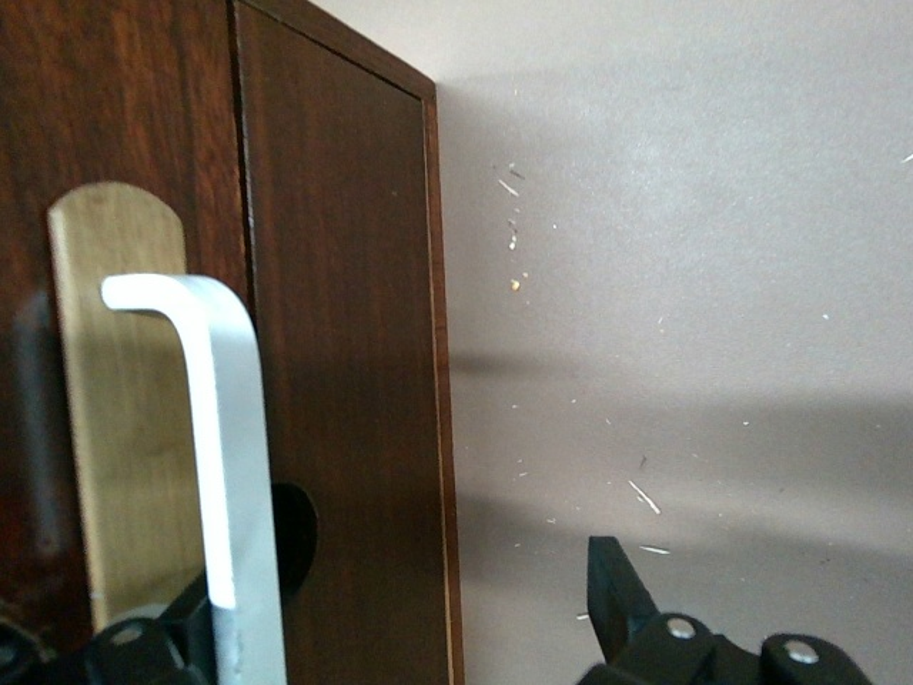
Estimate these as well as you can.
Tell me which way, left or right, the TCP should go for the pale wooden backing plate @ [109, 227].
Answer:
left
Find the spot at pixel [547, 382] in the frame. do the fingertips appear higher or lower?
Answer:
lower
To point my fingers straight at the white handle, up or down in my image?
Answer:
up
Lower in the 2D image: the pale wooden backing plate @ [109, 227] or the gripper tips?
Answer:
the gripper tips
